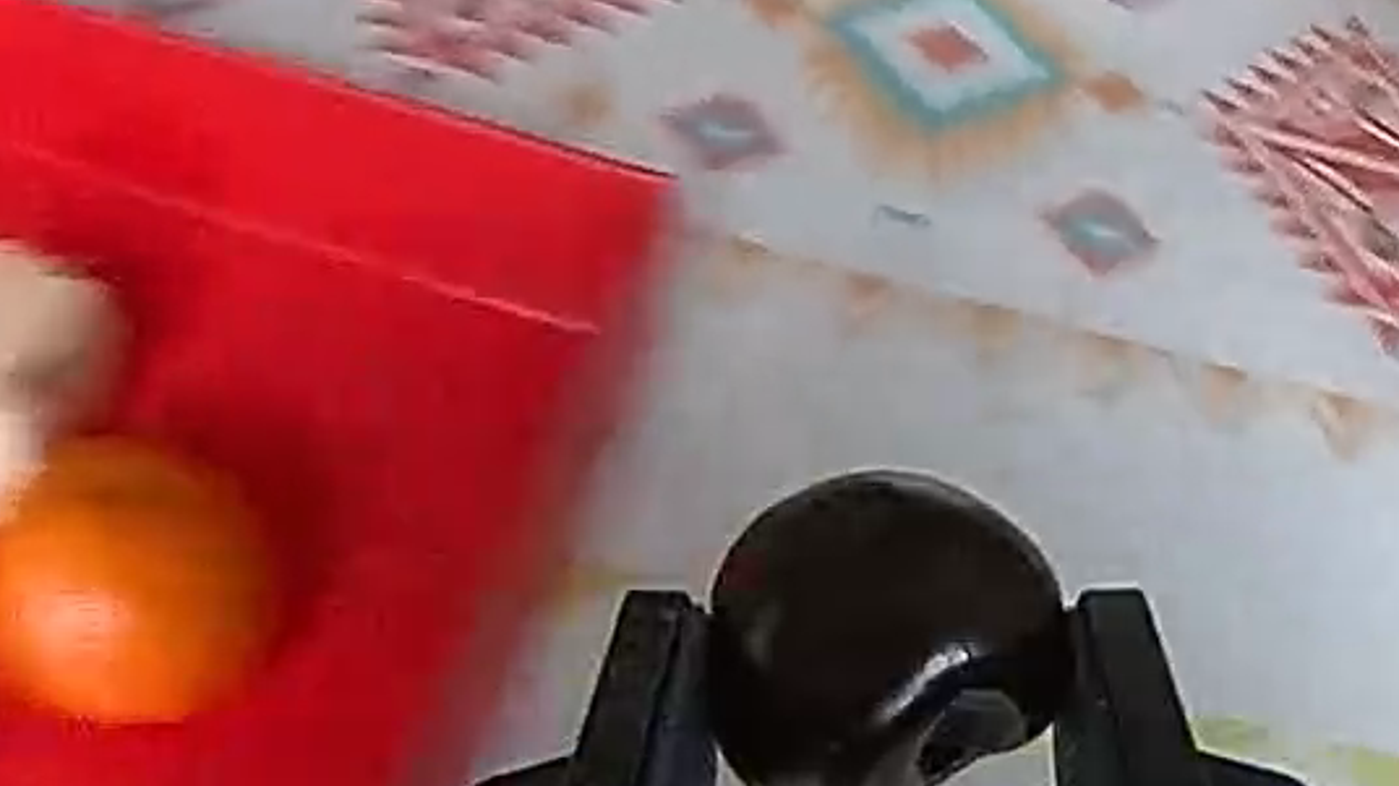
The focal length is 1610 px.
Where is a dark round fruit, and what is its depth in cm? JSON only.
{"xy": [883, 643], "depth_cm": 11.3}
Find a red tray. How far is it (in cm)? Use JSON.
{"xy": [374, 238], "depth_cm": 24.1}
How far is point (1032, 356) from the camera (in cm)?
26.5
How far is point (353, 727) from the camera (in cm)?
18.8
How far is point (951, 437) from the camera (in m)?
0.25
